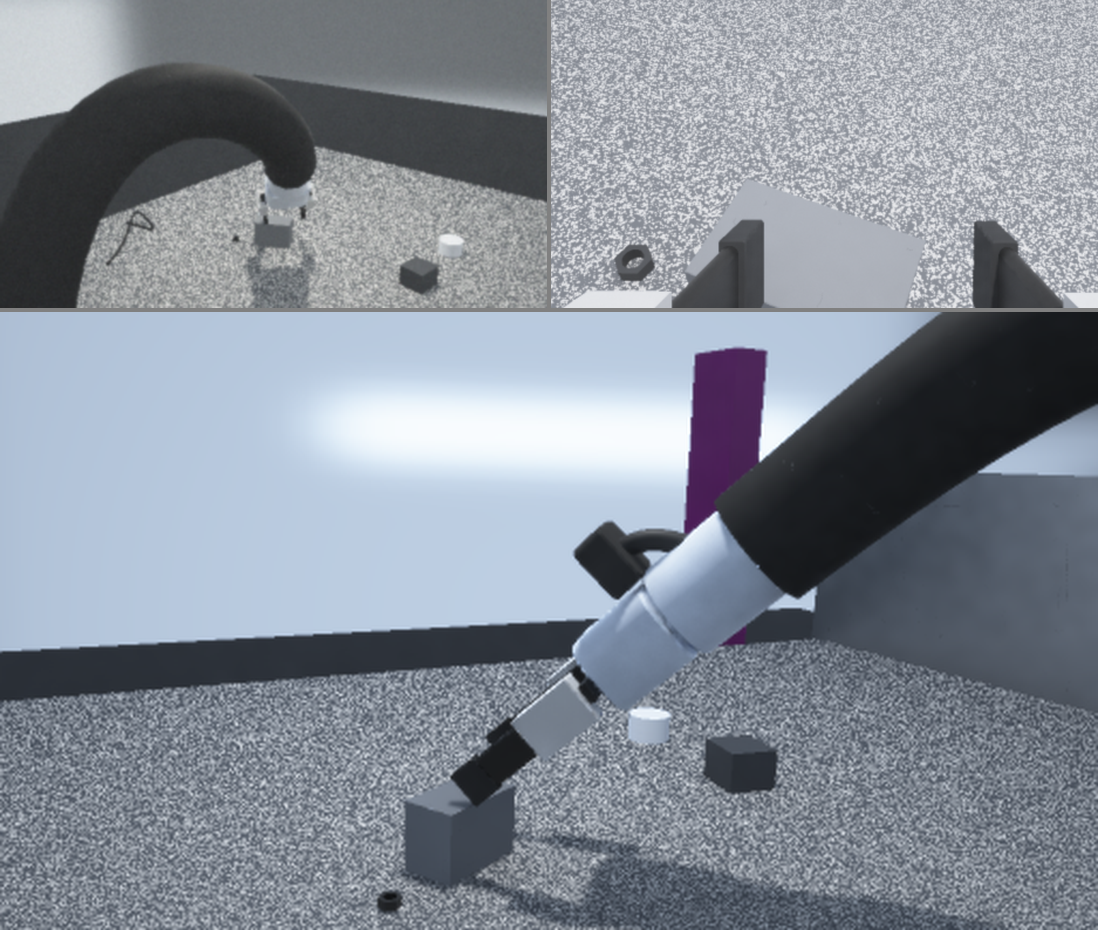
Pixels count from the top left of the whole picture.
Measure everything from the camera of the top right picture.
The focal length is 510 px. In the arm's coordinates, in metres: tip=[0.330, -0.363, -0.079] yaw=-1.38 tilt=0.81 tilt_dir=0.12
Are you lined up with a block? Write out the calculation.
Block: at (823, 286)
Spot straight below the gripper: (866, 280)
Offset right in the image: about -0.014 m
Offset up in the image: about -0.002 m
Image right, in the arm's axes = (cos(yaw), sin(yaw)) = (cos(-1.38), sin(-1.38)) = (0.190, -0.982)
Image up, in the arm's axes = (-sin(yaw), cos(yaw)) = (0.982, 0.190)
Move = offset right * image right + offset up * image up = -0.014 * (0.190, -0.982) + (-0.002) * (0.982, 0.190) = (-0.005, 0.013) m
Goal = tip + move = (0.330, -0.363) + (-0.005, 0.013) = (0.325, -0.350) m
Distance to move = sqrt((-0.005)^2 + 0.013^2) = 0.014 m
Lined up (within 0.02 m)? 0.014 < 0.02, so yes
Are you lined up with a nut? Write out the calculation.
Nut: at (629, 255)
Spot straight below the gripper: (866, 280)
Offset right in the image: about -0.095 m
Offset up in the image: about 0.030 m
Image right, in the arm's axes = (cos(yaw), sin(yaw)) = (cos(-1.38), sin(-1.38)) = (0.190, -0.982)
Image up, in the arm's axes = (-sin(yaw), cos(yaw)) = (0.982, 0.190)
Move = offset right * image right + offset up * image up = -0.095 * (0.190, -0.982) + 0.030 * (0.982, 0.190) = (0.011, 0.099) m
Goal = tip + move = (0.330, -0.363) + (0.011, 0.099) = (0.341, -0.264) m
Distance to move = sqrt(0.011^2 + 0.099^2) = 0.100 m
Lined up (within 0.02 m)? 0.100 >= 0.02, so no
